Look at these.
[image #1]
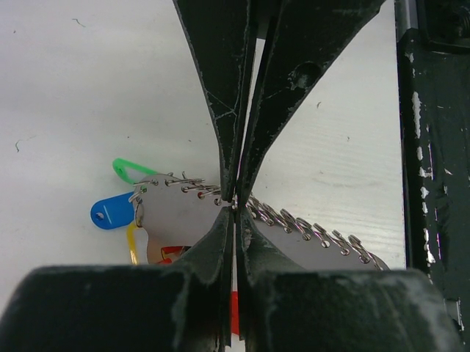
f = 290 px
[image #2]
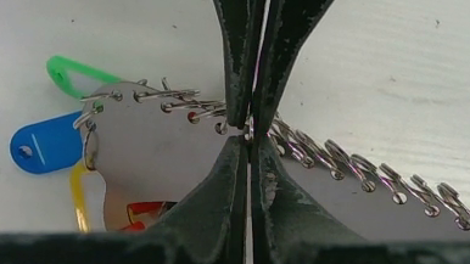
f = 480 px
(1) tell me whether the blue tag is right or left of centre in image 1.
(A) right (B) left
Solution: (B)
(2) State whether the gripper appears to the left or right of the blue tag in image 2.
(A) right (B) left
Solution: (A)
